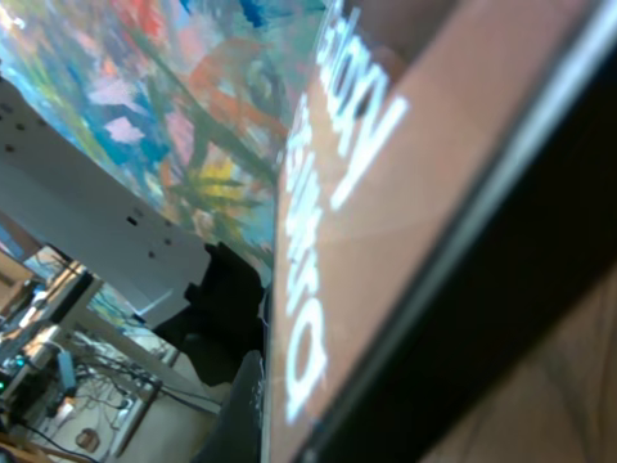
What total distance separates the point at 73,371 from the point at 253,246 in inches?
27.70

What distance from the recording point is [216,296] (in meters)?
0.324

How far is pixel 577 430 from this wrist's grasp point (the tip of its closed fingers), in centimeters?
23.8

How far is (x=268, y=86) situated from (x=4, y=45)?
86.3 cm

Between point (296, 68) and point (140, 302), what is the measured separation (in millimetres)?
649

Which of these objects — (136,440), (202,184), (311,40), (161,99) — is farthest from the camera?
(136,440)

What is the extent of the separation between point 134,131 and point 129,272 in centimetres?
102.9

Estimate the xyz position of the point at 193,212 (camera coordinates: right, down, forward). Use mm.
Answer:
(-395, -64, 1400)

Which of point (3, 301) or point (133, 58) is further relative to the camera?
point (3, 301)

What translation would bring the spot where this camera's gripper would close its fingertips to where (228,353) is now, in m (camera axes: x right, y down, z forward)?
(-0.056, 0.064, 0.239)

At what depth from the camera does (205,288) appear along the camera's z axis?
0.318m

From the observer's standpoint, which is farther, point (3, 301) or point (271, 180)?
point (3, 301)

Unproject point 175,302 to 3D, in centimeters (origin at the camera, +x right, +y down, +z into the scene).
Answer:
(-10.0, 5.4, 30.5)

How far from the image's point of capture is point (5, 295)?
10.396 ft

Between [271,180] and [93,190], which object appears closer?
[93,190]

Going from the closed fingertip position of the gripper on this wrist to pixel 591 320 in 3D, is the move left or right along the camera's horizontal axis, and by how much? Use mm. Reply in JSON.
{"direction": "right", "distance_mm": 192}

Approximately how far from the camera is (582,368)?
271 mm

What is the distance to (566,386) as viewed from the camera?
270 millimetres

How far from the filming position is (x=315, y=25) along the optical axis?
737mm

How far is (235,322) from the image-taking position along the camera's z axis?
0.331m

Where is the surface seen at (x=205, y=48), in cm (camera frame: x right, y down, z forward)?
(-22.0, -38.9, 86.4)

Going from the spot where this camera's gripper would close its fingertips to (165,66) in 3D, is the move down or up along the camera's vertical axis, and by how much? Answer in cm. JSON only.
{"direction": "up", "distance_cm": 42.2}

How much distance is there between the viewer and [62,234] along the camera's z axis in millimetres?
266

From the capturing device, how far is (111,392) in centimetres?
268.9

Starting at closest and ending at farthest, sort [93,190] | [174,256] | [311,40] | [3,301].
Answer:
[93,190]
[174,256]
[311,40]
[3,301]

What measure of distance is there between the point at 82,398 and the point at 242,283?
3.339 m

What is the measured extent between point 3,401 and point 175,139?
891mm
